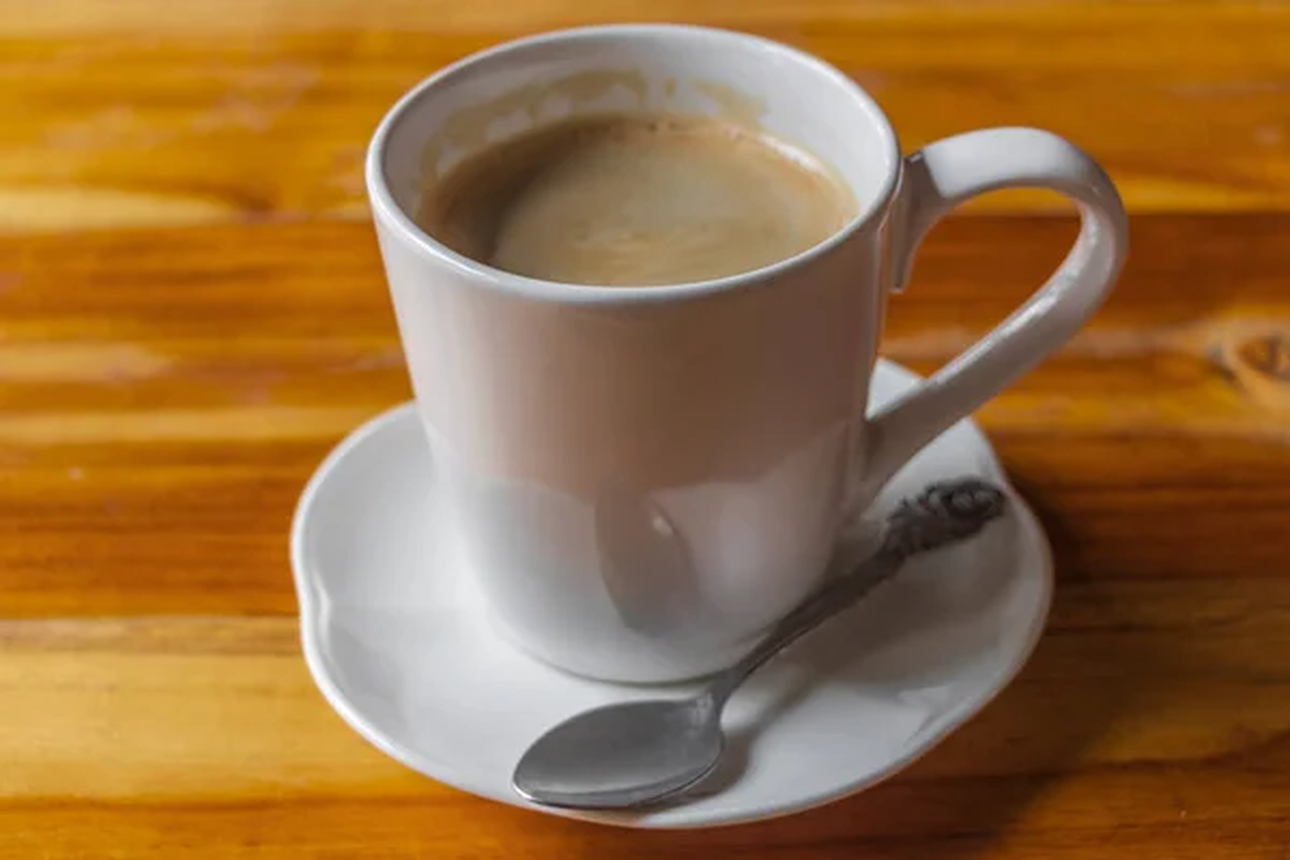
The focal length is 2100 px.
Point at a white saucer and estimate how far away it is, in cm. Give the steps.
Position in the image: (775, 723)
Opposite edges: (304, 620), (1020, 665)
Size in pixels = √((1020 - 304)² + (665 - 620)²) = 717 px
Physical size ≈ 13.1 cm
Depth = focal length × physical size / size in pixels = 2100 × 13.1 / 717 = 38.4 cm
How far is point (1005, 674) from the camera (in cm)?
37.2
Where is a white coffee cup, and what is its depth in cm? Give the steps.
Position in the image: (691, 381)
Opposite edges: (459, 529), (1033, 130)
Size in pixels = √((1033 - 459)² + (529 - 130)²) = 699 px
Physical size ≈ 12.0 cm
Depth = focal length × physical size / size in pixels = 2100 × 12.0 / 699 = 36.1 cm
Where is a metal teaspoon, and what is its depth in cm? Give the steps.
Position in the image: (693, 727)
Opposite edges: (547, 805), (994, 486)
Size in pixels = √((994 - 547)² + (805 - 486)²) = 549 px
Physical size ≈ 9.5 cm
Depth = focal length × physical size / size in pixels = 2100 × 9.5 / 549 = 36.3 cm
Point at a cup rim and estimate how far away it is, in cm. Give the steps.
Position in the image: (620, 291)
Opposite edges: (370, 192), (899, 166)
Size in pixels = √((899 - 370)² + (192 - 166)²) = 530 px
Physical size ≈ 8.5 cm
Depth = focal length × physical size / size in pixels = 2100 × 8.5 / 530 = 33.7 cm
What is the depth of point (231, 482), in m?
0.436
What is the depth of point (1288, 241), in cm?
49.4
